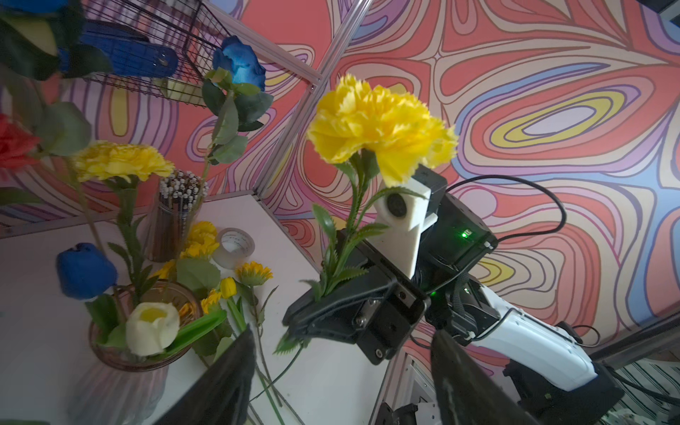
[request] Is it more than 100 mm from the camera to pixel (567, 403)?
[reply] yep
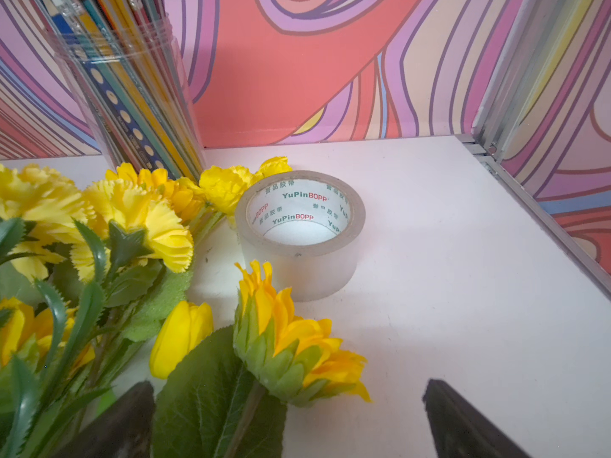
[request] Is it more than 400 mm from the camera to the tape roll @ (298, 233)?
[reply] nope
